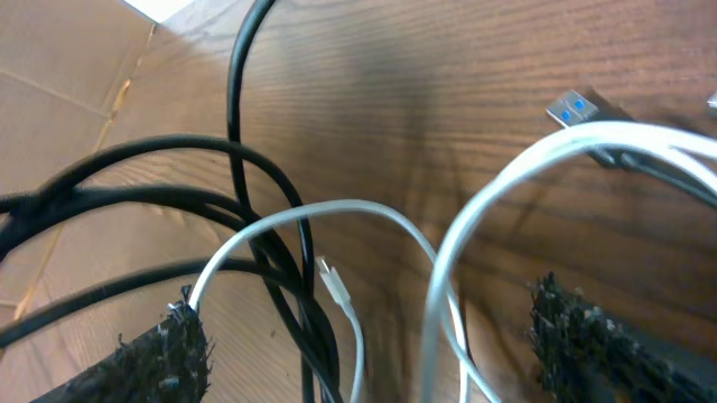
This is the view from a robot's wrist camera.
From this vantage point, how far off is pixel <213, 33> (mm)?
about 474 millimetres

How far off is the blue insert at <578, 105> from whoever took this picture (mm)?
about 135 millimetres

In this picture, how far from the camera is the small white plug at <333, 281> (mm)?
about 187 millimetres

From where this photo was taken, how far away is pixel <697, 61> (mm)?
about 121 millimetres

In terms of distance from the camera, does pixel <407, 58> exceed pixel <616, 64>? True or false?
true

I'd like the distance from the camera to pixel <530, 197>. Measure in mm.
about 141 millimetres

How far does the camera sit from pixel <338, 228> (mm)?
about 203 millimetres

